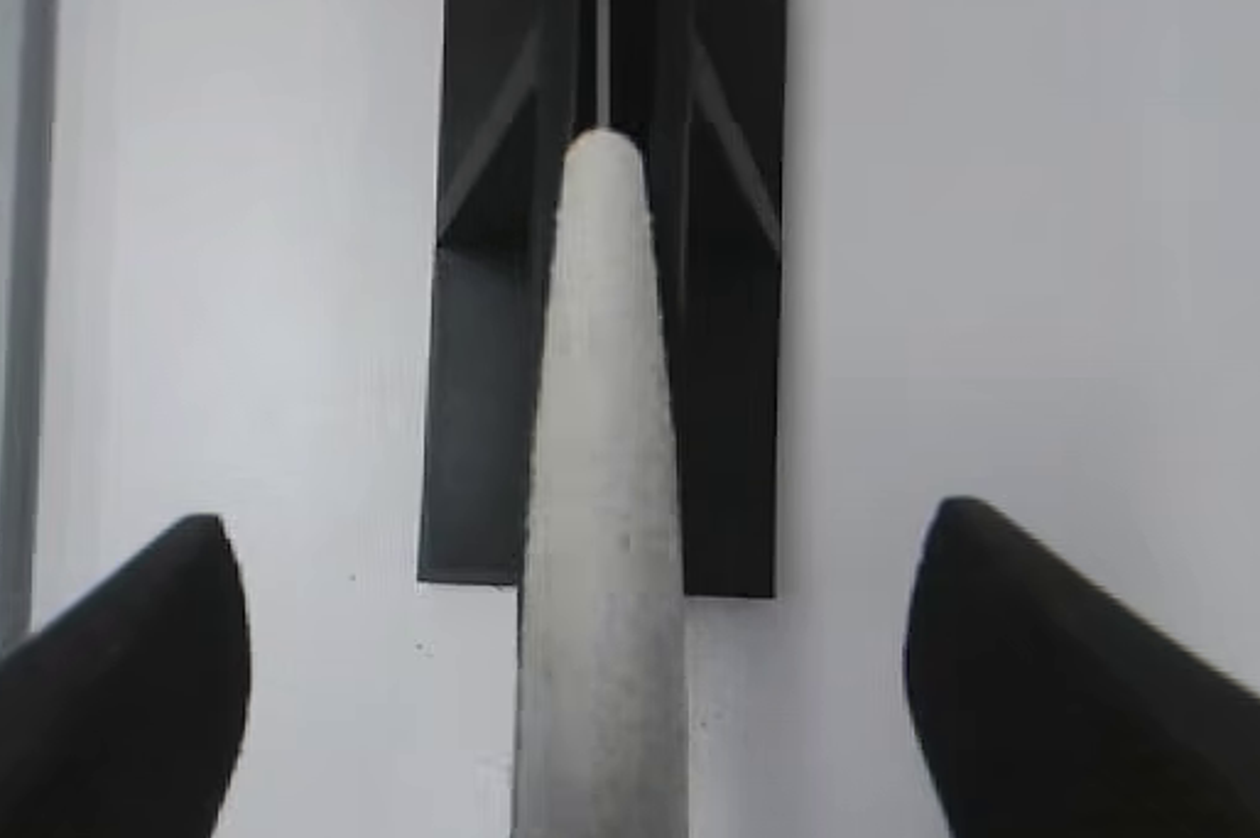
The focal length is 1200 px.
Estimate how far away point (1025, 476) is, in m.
0.269
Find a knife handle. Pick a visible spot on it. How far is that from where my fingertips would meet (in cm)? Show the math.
Where the fingertips would meet: pixel (584, 603), depth: about 12.1 cm
Knife handle: pixel (596, 594), depth: about 12.9 cm
Forward = object depth - fingertip depth = 12.9 - 12.1 = 0.8 cm
Right of the fingertips: about 0.1 cm
Down from the fingertips: about 0.1 cm
Total distance = sqrt(forward^2 + right^2 + down^2) = sqrt(0.8^2 + 0.1^2 + 0.1^2) = 0.8 cm
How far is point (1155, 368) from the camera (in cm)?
27.2
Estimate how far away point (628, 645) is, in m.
0.129
